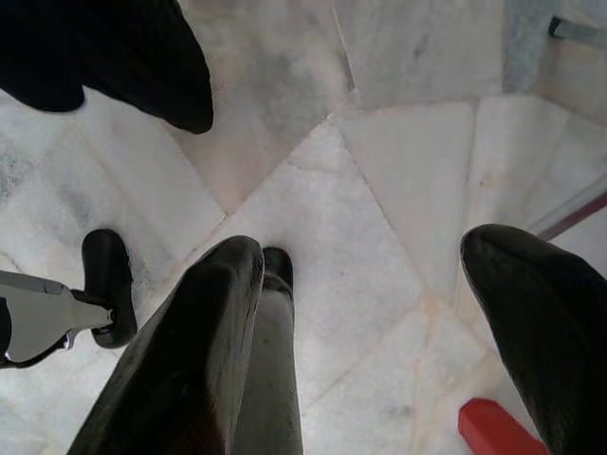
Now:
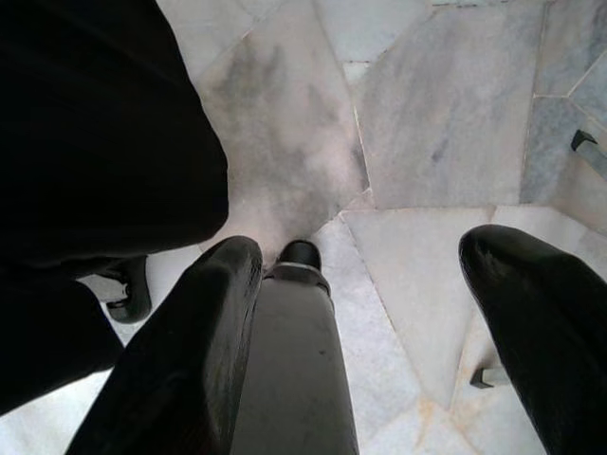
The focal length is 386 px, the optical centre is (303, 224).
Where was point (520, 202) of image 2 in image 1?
[503, 92]
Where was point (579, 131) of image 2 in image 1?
[554, 17]
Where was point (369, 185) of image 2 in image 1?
[355, 86]
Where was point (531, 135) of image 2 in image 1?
[509, 24]
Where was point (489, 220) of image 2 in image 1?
[475, 114]
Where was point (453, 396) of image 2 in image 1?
[457, 290]
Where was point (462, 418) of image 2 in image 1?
[466, 313]
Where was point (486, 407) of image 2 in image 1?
hidden
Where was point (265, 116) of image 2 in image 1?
[245, 25]
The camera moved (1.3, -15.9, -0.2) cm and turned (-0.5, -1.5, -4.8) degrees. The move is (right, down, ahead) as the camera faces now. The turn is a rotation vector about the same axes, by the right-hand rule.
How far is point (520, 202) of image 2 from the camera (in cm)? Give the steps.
Same point in image 1: (503, 92)
Lens distortion: small
Corrected for the turn = (503, 92) rotated by (0.5, 1.5, 4.8) degrees = (527, 104)
Shift in y = 104 - 202 = -98 px
Pixels from centre = 104 - 224 = -120 px
Depth = (focal length * move down - pixels from centre * move ahead) / shift = (386 * (-15.9) - (-120) * (-0.2)) / (-98) = (-6137.4 - 24) / (-98) = -6161.4 / (-98) = 62.9 cm
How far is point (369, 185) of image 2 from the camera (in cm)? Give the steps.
Same point in image 1: (355, 86)
Lens distortion: small
Corrected for the turn = (355, 86) rotated by (0.5, 1.5, 4.8) degrees = (377, 87)
Shift in y = 87 - 185 = -98 px
Pixels from centre = 87 - 224 = -137 px
Depth = (focal length * move down - pixels from centre * move ahead) / shift = (386 * (-15.9) - (-137) * (-0.2)) / (-98) = (-6137.4 - 27.4) / (-98) = -6164.8 / (-98) = 62.9 cm
